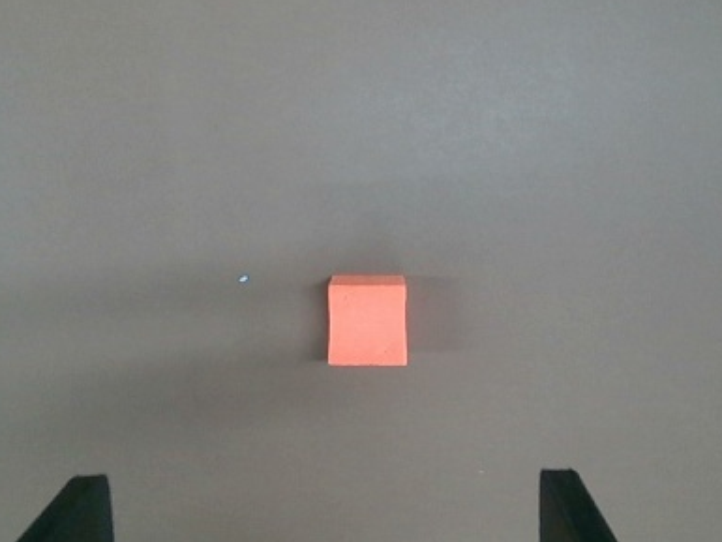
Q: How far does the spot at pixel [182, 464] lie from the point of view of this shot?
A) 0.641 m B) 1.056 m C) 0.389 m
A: A) 0.641 m
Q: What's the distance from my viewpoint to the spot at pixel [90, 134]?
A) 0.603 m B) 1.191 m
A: A) 0.603 m
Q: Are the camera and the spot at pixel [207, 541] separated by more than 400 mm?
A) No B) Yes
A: B) Yes
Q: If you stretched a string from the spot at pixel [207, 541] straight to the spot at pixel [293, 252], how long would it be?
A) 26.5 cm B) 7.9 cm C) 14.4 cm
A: A) 26.5 cm
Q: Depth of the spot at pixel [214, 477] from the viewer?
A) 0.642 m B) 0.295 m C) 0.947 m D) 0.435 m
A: A) 0.642 m
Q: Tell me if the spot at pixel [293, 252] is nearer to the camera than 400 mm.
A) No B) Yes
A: A) No
